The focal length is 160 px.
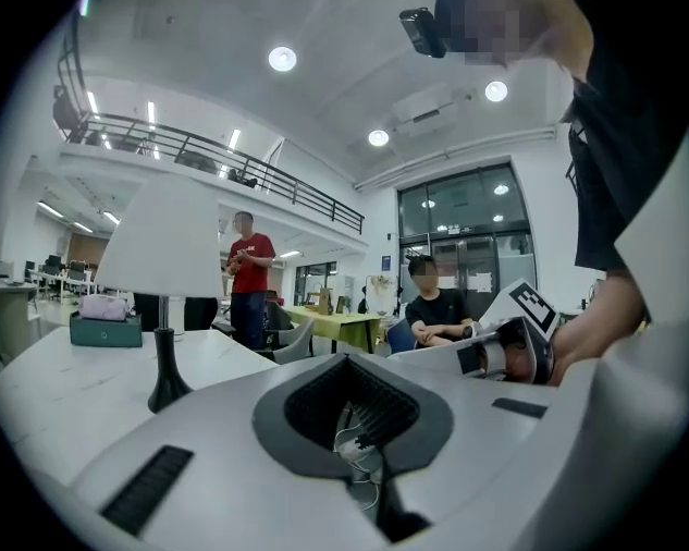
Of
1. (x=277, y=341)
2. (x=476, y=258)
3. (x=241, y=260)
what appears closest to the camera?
(x=277, y=341)

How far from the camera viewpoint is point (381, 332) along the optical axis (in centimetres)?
330.5

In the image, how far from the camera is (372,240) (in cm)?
504.0

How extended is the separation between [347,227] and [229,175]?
10.833 ft

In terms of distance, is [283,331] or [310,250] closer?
[283,331]

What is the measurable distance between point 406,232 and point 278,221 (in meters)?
3.526

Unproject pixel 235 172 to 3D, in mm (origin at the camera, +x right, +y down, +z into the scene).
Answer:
(-2225, -2106, 2682)

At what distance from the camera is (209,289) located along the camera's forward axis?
0.192 meters

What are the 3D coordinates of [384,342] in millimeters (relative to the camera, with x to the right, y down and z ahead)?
(821, 1369, 3173)

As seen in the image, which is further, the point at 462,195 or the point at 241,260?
the point at 462,195

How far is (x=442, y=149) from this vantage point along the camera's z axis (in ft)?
10.827

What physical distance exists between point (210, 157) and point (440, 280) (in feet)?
19.043

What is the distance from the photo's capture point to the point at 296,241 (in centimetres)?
452.6

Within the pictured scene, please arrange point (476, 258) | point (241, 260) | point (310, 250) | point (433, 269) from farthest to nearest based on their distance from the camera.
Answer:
point (310, 250) > point (476, 258) > point (241, 260) > point (433, 269)

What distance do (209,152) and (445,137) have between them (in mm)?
5689

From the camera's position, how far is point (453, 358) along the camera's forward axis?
102 mm

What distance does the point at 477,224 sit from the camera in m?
3.275

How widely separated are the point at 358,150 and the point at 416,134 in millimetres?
1774

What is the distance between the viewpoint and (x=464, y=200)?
3.569 metres

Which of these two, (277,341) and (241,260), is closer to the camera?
(277,341)

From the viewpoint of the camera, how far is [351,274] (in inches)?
213.74

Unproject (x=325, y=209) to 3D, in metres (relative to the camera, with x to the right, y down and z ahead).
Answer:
(-0.492, -1.755, 4.186)

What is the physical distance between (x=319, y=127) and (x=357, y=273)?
4.453 meters
